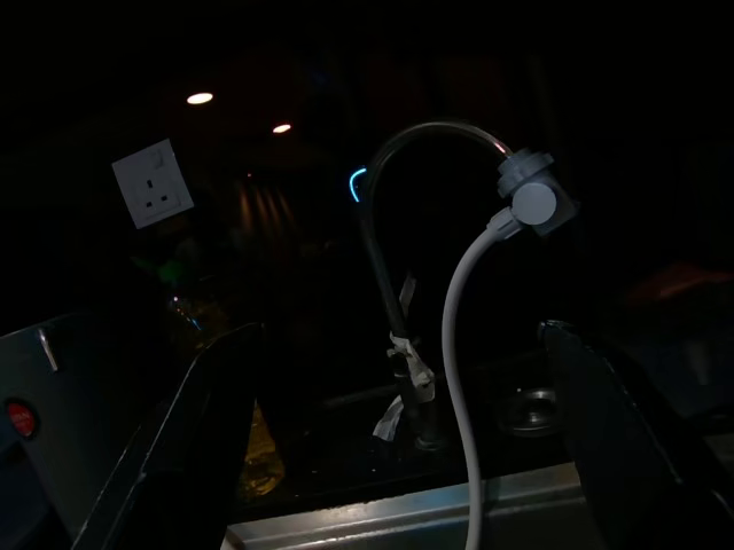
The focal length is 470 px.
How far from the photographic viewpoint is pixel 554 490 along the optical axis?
388 mm

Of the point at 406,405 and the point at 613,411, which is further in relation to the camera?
the point at 406,405

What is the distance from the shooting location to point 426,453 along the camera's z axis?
0.455 meters

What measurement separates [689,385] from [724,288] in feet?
0.286

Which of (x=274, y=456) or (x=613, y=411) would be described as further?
(x=274, y=456)

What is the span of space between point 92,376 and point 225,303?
0.147 metres

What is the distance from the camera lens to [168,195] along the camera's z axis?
526 millimetres

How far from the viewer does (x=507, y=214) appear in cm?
31.3

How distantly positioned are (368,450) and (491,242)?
284 millimetres

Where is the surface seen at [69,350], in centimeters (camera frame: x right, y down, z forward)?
(-29.2, 8.3, 44.4)

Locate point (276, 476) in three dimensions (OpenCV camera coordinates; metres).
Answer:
(-0.098, 0.226, 0.488)

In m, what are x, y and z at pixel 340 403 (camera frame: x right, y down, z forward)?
(-0.033, 0.163, 0.541)

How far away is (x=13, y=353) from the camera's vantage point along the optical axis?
441 mm

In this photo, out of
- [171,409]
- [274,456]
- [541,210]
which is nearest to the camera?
[171,409]

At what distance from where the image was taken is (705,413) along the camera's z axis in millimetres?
385

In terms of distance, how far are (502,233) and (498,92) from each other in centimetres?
20.5

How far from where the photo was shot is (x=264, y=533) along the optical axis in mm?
450

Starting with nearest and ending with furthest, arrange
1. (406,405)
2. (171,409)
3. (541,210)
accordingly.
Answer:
(171,409), (541,210), (406,405)

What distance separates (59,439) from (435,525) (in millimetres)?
368

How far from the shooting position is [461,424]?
39.7 centimetres

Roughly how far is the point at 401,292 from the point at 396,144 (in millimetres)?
153

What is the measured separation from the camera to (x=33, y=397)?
438 millimetres
